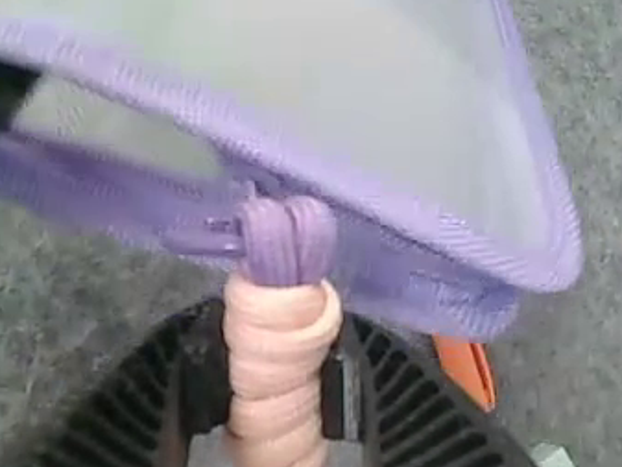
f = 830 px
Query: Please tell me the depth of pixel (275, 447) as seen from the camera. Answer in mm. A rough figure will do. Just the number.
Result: 124
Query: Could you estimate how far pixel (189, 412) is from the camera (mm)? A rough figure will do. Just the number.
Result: 117
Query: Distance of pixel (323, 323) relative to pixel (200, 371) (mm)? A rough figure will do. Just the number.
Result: 19
